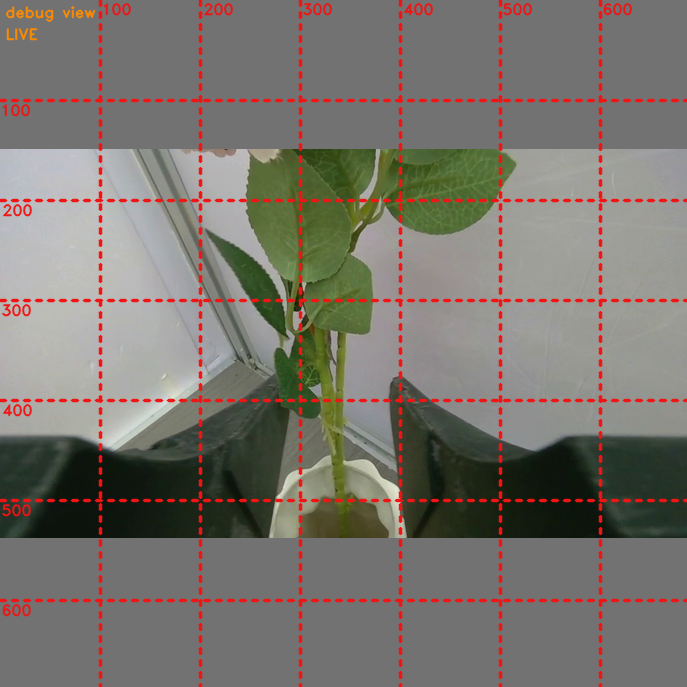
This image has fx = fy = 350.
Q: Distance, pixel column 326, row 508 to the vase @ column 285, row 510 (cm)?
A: 2.2 cm
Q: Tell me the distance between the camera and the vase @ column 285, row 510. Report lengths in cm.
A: 17.2 cm
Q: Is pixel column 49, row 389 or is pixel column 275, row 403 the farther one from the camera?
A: pixel column 49, row 389
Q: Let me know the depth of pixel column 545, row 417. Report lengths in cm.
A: 26.9 cm
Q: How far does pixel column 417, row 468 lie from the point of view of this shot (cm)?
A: 9.1 cm
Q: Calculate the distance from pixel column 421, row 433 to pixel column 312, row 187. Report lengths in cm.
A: 7.3 cm
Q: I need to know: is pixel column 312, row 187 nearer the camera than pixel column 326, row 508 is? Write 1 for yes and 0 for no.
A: 1
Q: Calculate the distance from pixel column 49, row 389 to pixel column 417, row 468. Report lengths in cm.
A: 55.2 cm
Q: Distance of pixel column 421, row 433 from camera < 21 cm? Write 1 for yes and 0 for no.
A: 1
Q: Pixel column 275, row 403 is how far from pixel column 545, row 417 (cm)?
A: 23.7 cm
